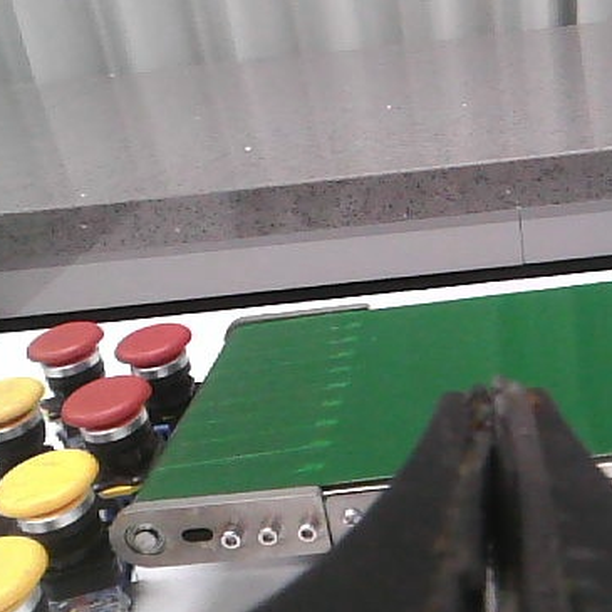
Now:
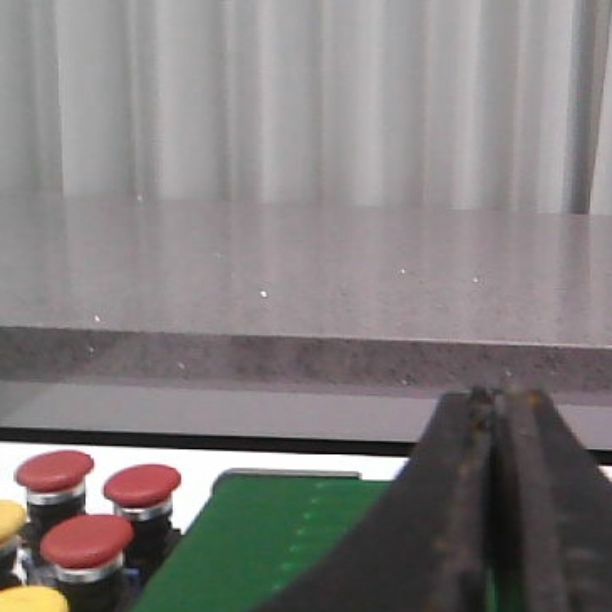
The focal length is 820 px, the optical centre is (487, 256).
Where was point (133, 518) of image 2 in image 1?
[151, 377]
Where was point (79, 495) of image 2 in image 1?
[96, 363]
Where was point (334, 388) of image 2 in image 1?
[335, 231]
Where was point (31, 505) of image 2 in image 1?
[50, 379]
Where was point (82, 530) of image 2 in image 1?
[99, 393]
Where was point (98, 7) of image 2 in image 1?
out of view
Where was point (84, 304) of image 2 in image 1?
[68, 184]
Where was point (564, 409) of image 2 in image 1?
[570, 220]
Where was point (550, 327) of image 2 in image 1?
[546, 139]
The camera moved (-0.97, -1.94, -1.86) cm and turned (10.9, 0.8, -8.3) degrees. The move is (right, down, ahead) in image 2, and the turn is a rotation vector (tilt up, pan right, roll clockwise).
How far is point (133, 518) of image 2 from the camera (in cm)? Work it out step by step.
Match in image 1: (151, 377)
Lens distortion: small
Without the rotation = (151, 377) rotated by (-10.9, -0.8, 8.3) degrees = (97, 489)
Disparity in x = 97 − 133 = -36 px
Pixels from centre = 97 − 487 = -390 px
Depth = (focal length × move right − pixels from centre × move ahead) ÷ disparity = (820 × (-0.97) − (-390) × (-1.86)) ÷ (-36) = (-795.4 − 725.4) ÷ (-36) = -1520.8 ÷ (-36) = 42.2 cm
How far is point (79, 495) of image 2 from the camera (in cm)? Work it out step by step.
Match in image 1: (96, 363)
Lens distortion: small
Without the rotation = (96, 363) rotated by (-10.9, -0.8, 8.3) degrees = (43, 466)
Disparity in x = 43 − 79 = -36 px
Pixels from centre = 43 − 487 = -444 px
Depth = (focal length × move right − pixels from centre × move ahead) ÷ disparity = (820 × (-0.97) − (-444) × (-1.86)) ÷ (-36) = (-795.4 − 825.84) ÷ (-36) = -1621.24 ÷ (-36) = 45.0 cm
